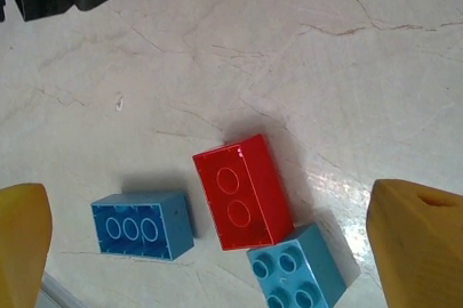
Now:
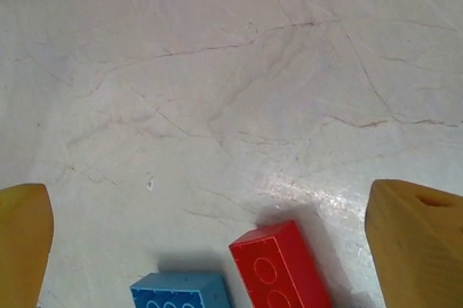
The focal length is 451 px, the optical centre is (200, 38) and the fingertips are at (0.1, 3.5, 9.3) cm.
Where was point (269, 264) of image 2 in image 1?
[232, 173]
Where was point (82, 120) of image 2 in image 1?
[56, 40]
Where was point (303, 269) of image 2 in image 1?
[266, 181]
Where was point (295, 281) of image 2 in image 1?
[257, 191]
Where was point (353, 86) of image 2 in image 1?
out of view
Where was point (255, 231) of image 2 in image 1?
[221, 145]
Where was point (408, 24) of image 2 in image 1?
out of view
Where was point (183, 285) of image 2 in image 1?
[144, 200]
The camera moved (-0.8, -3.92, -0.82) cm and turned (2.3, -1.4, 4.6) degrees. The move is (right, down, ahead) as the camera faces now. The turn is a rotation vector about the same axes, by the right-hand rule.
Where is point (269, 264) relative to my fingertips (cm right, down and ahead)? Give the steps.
In image 1: (232, 173)
Lens distortion: small
Without the rotation = (232, 173) rotated by (-2.3, 1.4, -4.6) degrees = (255, 190)
Shift in y = 190 − 264 = -74 px
Pixels from centre = 190 − 38 = 152 px
Depth = (focal length × move down − pixels from centre × move ahead) / shift = (451 × (-3.92) − 152 × (-0.82)) / (-74) = (-1767.92 − (-124.64)) / (-74) = -1643.28 / (-74) = 22.2 cm
Right of the camera ≈ 3.5 cm
Down from the camera ≈ 11.3 cm
Offset = (right, down, depth) − fingertips = (3.5, 11.3, 22.2) − (0.1, 3.5, 9.3) = (3.4, 7.8, 12.9) cm
If I closed now, would that point be between the fingertips? no
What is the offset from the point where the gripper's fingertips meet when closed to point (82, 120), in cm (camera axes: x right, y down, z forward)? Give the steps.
In image 1: (56, 40)
Lens distortion: small
Without the rotation = (56, 40) rotated by (-2.3, 1.4, -4.6) degrees = (69, 69)
Shift in y = 69 − 120 = -51 px
Pixels from centre = 69 − 38 = 31 px
Depth = (focal length × move down − pixels from centre × move ahead) / shift = (451 × (-3.92) − 31 × (-0.82)) / (-51) = (-1767.92 − (-25.42)) / (-51) = -1742.5 / (-51) = 34.2 cm
Right of the camera = (x − centre x) × depth / focal length = (82 − 200) × 34.2 / 451 = -8.9 cm
Down from the camera = (y − centre y) × depth / focal length = (120 − 38) × 34.2 / 451 = 6.2 cm
Offset = (right, down, depth) − fingertips = (-8.9, 6.2, 34.2) − (0.1, 3.5, 9.3) = (-9.0, 2.7, 24.9) cm
If I closed now, would that point be between the fingertips? no
